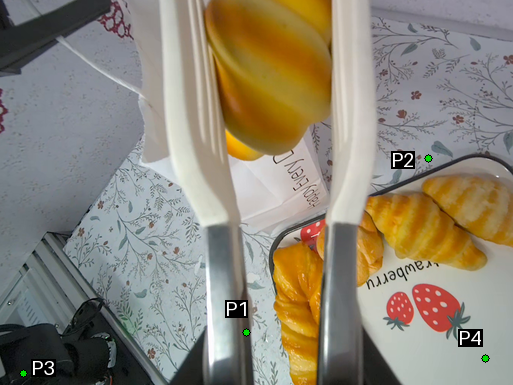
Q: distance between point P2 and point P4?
24.0 cm
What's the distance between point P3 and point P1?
40.8 cm
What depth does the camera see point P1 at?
6.3 cm
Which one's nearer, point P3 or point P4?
point P4
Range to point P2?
35.5 cm
